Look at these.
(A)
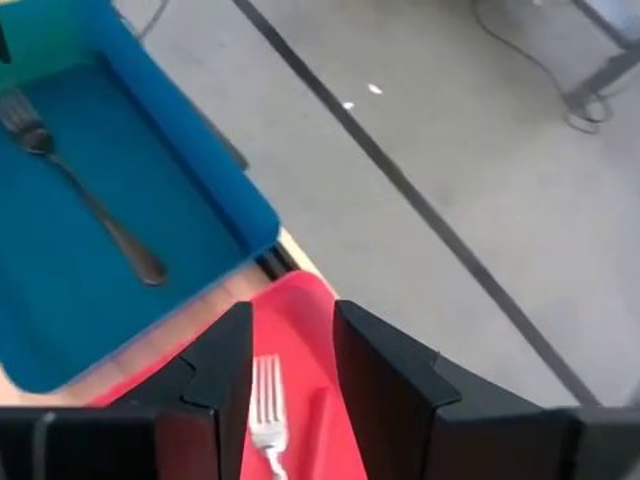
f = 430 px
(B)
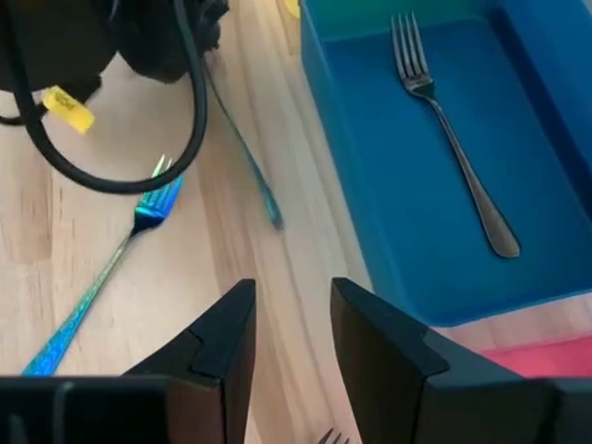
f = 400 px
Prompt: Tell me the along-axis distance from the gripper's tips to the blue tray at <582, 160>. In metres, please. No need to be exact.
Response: Close to 0.19 meters.

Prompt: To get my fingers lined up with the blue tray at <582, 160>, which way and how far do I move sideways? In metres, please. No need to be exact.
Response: I'd say 0.22 meters to the right.

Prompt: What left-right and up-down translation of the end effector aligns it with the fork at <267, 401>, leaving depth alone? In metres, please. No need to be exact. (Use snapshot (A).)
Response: 0.00 meters to the left and 0.16 meters down in the gripper's frame.

